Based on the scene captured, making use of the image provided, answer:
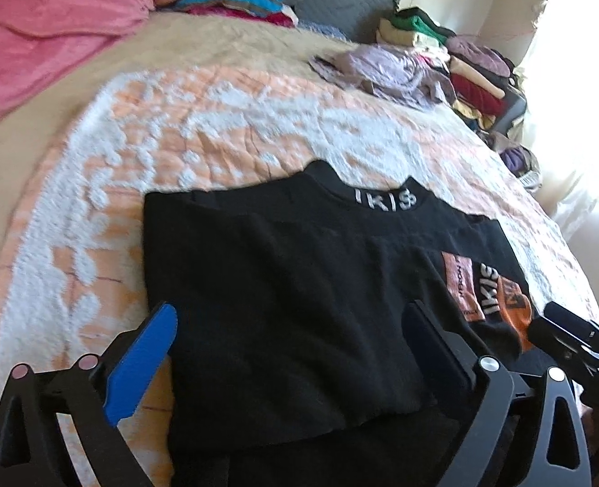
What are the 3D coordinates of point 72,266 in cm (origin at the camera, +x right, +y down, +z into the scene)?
(-14.7, 1.7, 13.8)

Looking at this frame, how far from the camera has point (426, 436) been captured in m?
0.128

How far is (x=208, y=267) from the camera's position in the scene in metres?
0.151

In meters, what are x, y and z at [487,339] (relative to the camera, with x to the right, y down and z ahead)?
(0.154, 0.081, 0.183)

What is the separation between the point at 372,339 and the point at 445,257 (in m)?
0.128

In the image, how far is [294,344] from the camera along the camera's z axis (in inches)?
5.31

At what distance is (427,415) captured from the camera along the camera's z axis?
14.0cm

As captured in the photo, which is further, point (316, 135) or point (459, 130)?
point (459, 130)

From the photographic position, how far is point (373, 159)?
1.157 feet

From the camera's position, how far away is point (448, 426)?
0.444 ft

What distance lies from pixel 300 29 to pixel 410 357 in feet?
5.281

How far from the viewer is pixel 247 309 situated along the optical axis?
0.142m

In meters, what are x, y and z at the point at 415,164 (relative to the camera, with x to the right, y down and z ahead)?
(0.179, -0.119, 0.395)

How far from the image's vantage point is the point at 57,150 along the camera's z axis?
189 mm

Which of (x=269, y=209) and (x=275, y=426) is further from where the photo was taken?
(x=269, y=209)

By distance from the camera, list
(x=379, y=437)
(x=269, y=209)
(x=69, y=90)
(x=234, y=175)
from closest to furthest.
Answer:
1. (x=379, y=437)
2. (x=269, y=209)
3. (x=234, y=175)
4. (x=69, y=90)

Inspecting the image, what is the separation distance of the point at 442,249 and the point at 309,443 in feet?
0.683

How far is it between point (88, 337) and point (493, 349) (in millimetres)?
284

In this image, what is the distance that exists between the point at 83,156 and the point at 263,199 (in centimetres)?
18.2

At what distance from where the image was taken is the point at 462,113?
141.1 cm

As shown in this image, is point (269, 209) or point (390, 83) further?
point (390, 83)

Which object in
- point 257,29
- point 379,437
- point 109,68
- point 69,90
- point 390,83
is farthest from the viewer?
point 257,29

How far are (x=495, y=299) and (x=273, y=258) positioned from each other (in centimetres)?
21.6
